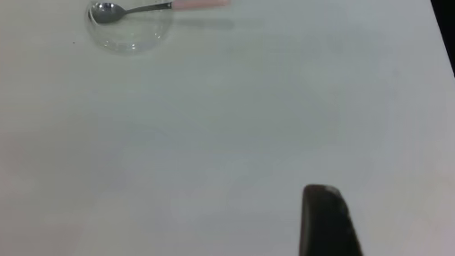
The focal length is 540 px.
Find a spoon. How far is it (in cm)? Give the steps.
Location: (106, 13)
Edges: (90, 14), (230, 1)
Apparent size = √((230 − 90)² + (14 − 1)²) = 141 px
Actual size ≈ 14.4 cm
Distance from the camera = focal length × actual size ÷ apparent size = 540 × 14.4 ÷ 141 = 55.1 cm
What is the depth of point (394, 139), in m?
0.489
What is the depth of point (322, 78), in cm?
52.0
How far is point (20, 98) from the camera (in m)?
0.517
